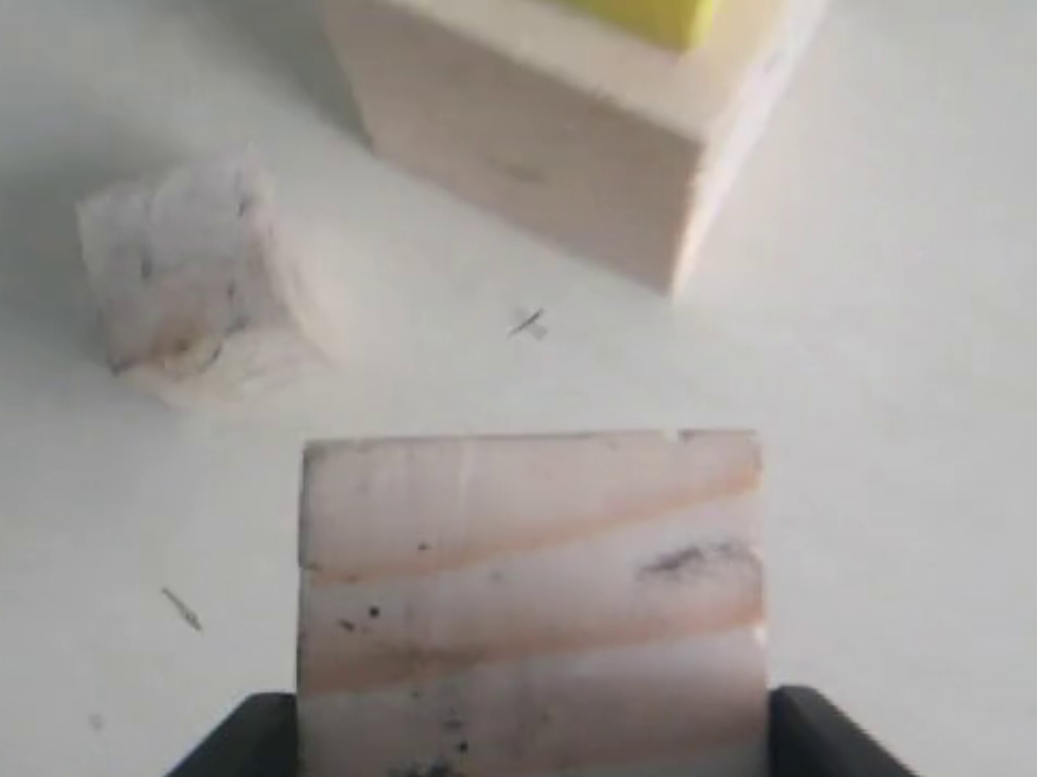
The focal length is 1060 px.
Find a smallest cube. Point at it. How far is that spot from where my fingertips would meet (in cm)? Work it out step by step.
Where the fingertips would meet: pixel (531, 774), depth: about 12.0 cm
Smallest cube: pixel (187, 267), depth: about 22.3 cm
Forward = object depth - fingertip depth = 22.3 - 12.0 = 10.3 cm
Right of the fingertips: about -7.0 cm
Down from the fingertips: about -7.7 cm
Total distance = sqrt(forward^2 + right^2 + down^2) = sqrt(10.3^2 + (-7.0)^2 + (-7.7)^2) = 14.6 cm
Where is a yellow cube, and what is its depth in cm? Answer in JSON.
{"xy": [663, 29], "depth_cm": 16.9}
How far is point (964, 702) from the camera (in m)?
0.235
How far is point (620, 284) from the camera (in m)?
0.253
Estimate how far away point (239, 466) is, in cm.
25.8
